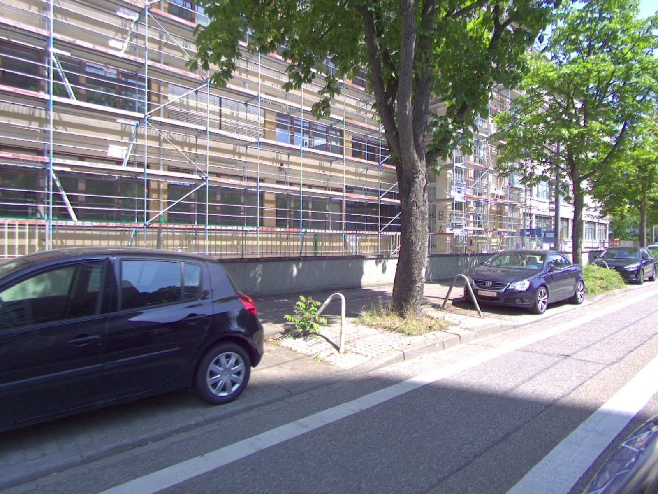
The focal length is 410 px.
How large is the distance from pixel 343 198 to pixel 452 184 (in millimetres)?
8341

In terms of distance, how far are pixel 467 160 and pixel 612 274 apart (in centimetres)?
1332

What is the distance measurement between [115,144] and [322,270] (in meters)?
10.4

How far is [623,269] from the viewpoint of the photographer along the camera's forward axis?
1671 cm

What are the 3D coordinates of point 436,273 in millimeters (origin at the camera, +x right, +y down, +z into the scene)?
(3939, 940, 15304)

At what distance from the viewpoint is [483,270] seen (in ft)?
33.6

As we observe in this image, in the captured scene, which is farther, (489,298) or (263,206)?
(263,206)

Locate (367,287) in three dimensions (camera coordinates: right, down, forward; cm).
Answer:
(113, 118, 1234)

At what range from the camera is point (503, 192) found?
32.2 meters

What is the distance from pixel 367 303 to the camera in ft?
31.7

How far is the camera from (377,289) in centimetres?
1218

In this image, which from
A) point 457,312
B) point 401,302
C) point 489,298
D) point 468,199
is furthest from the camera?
point 468,199

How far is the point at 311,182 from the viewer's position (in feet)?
75.4

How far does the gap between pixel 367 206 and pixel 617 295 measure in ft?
50.0

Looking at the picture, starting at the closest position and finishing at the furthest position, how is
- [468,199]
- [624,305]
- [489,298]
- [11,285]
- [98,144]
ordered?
[11,285], [489,298], [624,305], [98,144], [468,199]

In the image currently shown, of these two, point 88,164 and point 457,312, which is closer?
point 457,312

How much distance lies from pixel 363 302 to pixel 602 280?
9.29 metres

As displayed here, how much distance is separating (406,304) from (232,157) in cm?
1444

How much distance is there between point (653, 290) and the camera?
14.1 m

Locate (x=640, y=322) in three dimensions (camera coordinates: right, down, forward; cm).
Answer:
(597, 138, 821)

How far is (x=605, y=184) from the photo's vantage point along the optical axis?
68.4 feet

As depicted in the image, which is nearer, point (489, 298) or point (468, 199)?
point (489, 298)

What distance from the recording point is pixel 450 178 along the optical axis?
2670 centimetres
